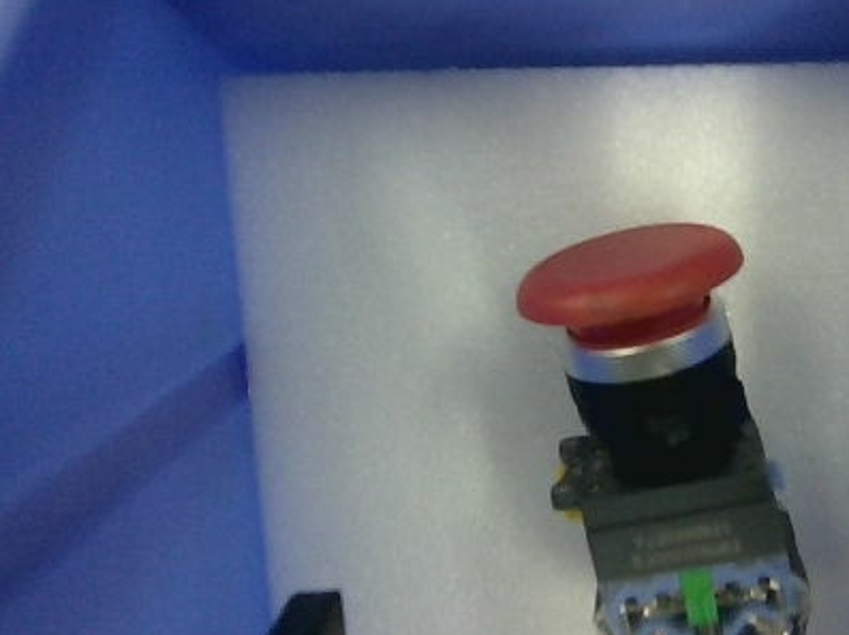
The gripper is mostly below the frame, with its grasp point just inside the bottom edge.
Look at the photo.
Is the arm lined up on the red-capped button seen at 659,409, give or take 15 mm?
no
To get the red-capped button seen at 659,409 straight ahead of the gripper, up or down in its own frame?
up
